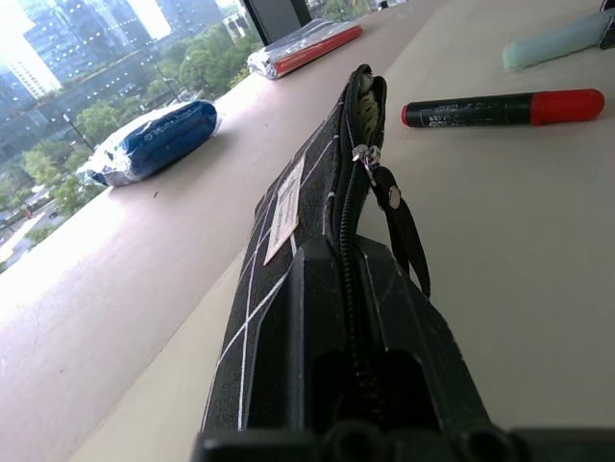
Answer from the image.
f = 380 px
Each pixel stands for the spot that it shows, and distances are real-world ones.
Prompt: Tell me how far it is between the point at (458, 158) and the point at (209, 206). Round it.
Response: They're about 20 centimeters apart.

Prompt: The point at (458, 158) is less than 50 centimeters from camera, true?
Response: yes

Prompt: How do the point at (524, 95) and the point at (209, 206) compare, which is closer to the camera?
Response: The point at (524, 95) is the nearer one.

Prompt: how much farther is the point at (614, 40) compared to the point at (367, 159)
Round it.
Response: About 14 centimeters further away.

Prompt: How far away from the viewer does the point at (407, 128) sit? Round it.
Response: Around 28 centimeters.

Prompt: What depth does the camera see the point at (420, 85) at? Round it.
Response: It's 33 centimeters away.

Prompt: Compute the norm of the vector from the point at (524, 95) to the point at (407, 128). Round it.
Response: ~8 centimeters

